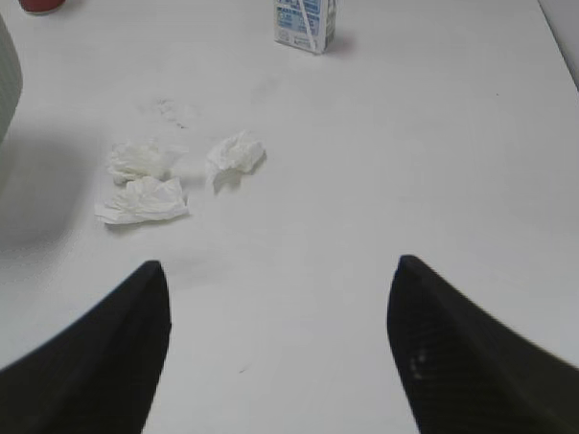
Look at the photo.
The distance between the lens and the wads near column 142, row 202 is 14.6 in.
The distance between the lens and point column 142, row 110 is 17.5 in.
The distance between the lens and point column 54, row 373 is 2.9 in.
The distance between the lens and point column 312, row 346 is 12.2 in.
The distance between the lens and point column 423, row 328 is 3.9 in.
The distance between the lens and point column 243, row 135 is 15.6 in.
